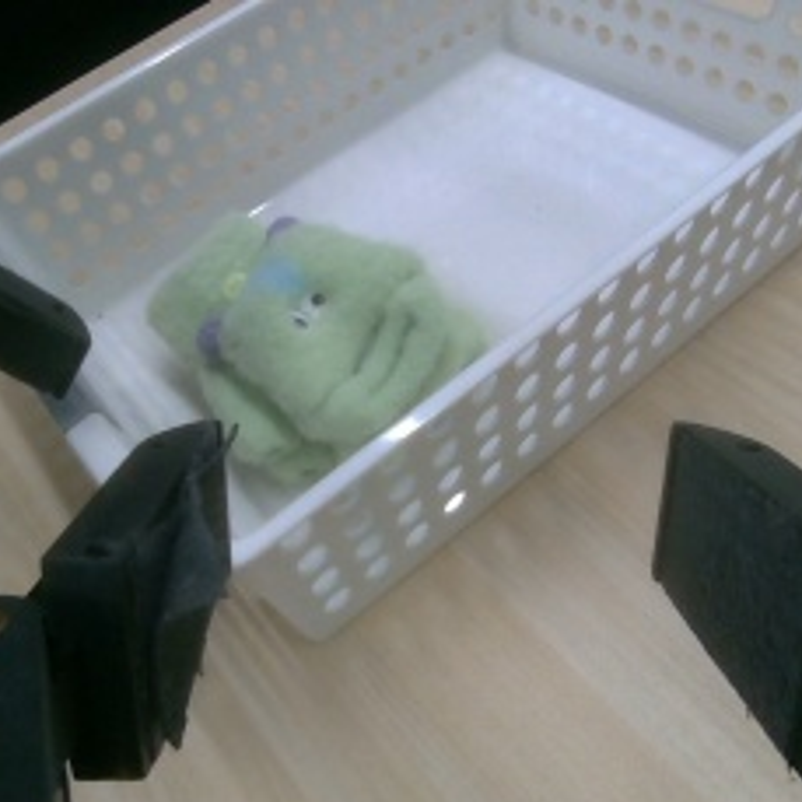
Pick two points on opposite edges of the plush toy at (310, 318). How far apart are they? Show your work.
Actual size ≈ 8.3 cm
Endpoints: (208, 399), (401, 248)
Size in the image = √((401 - 208)² + (399 - 248)²) = 245 px
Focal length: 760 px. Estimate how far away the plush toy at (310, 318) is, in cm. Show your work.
Depth = focal length × actual size / size in the image = 760 × 8.3 / 245 = 25.7 cm
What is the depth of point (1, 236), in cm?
29.2
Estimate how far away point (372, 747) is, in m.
0.216
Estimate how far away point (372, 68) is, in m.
0.350
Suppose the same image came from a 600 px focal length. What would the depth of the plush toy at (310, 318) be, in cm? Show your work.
Depth = focal length × actual size / size in the image = 600 × 8.3 / 245 = 20.3 cm
